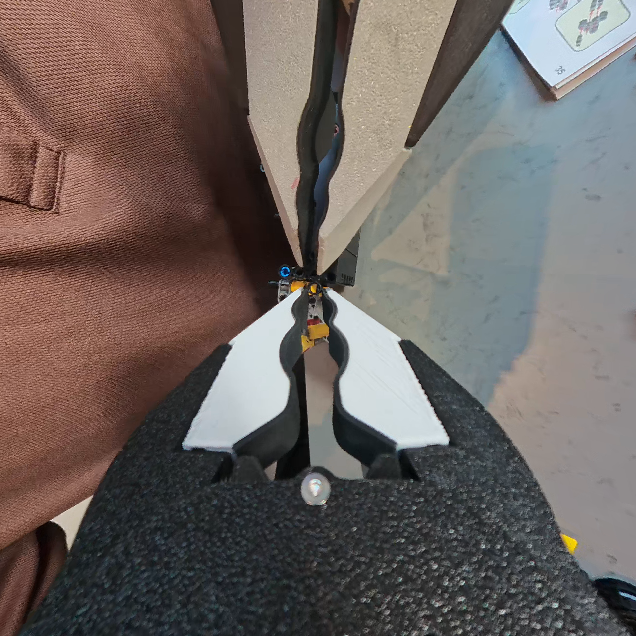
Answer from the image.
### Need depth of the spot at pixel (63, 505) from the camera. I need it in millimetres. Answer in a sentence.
The depth at the spot at pixel (63, 505) is 146 millimetres.

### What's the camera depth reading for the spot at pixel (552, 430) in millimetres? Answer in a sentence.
From the viewpoint of this photo, the spot at pixel (552, 430) is 162 millimetres away.

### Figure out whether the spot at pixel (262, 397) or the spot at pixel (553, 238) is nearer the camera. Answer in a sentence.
Between the spot at pixel (553, 238) and the spot at pixel (262, 397), the one that comes first in depth is the spot at pixel (262, 397).

